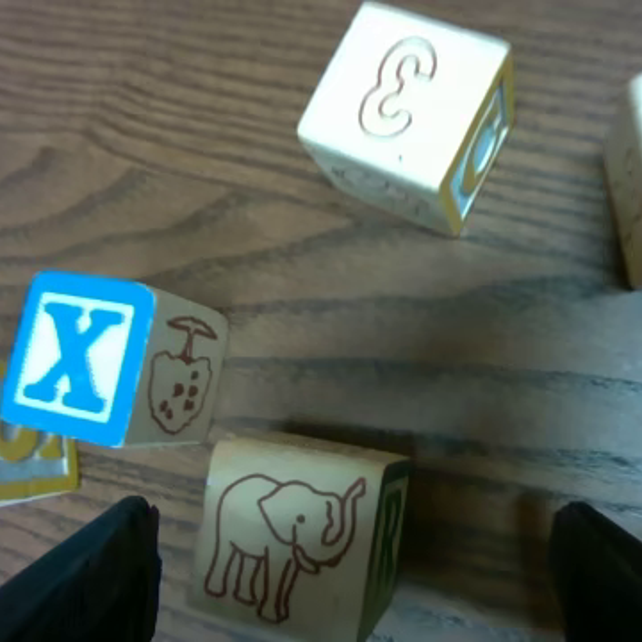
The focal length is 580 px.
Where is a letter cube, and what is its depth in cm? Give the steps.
Position in the image: (115, 366)
Edge pixels: (16, 338), (215, 387)
Apparent span = √((215 - 16)² + (387 - 338)²) = 205 px
True span ≈ 4.1 cm
Distance from the camera = focal length · true span / apparent span = 580 · 4.1 / 205 = 11.6 cm
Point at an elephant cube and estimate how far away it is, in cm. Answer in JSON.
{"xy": [305, 496], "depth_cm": 9.4}
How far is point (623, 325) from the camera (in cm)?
11.6
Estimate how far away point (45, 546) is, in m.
0.138
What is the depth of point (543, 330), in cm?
11.9
